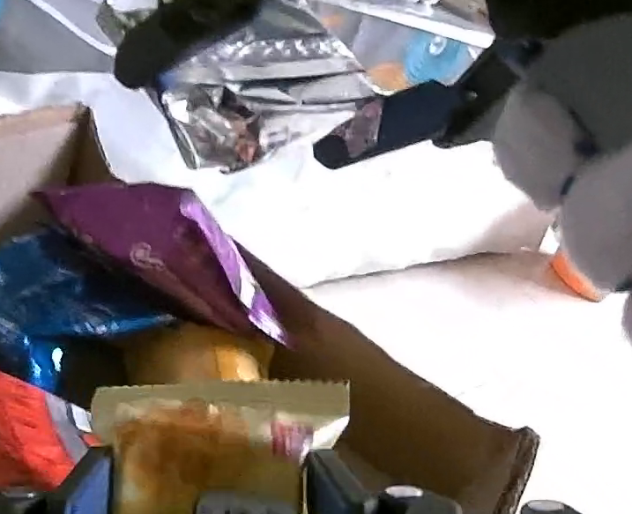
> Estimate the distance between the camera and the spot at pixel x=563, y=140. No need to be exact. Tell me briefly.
Maybe 11 centimeters.
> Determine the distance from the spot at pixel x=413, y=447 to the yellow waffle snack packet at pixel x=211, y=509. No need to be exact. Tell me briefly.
approx 19 centimeters
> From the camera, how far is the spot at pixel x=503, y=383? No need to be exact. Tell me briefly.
Looks like 95 centimeters.
